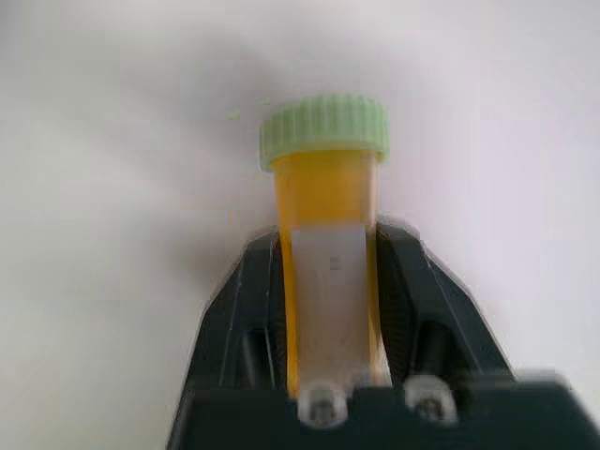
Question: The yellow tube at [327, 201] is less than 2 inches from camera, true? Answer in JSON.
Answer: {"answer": false}

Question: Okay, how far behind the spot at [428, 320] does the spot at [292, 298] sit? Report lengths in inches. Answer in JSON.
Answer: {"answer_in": 0.9}

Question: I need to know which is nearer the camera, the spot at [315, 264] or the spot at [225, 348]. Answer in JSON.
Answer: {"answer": "spot at [225, 348]"}

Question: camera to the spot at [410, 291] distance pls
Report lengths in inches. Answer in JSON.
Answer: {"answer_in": 2.7}

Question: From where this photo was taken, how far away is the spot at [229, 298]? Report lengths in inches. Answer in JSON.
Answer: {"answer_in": 2.7}

